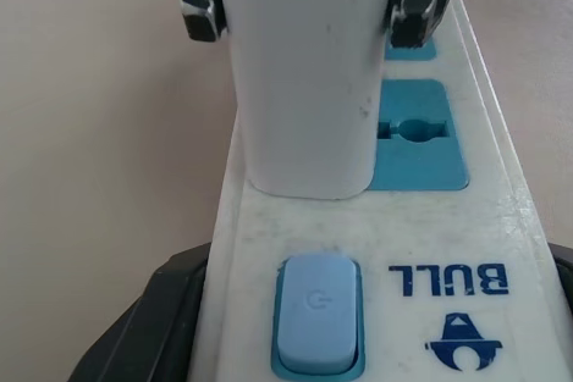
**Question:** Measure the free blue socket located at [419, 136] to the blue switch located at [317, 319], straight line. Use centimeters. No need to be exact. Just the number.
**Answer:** 5

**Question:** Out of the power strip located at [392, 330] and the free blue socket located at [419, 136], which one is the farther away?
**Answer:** free blue socket

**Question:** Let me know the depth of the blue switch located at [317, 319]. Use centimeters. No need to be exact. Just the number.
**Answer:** 7

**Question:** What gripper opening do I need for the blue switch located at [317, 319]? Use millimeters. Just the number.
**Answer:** 12

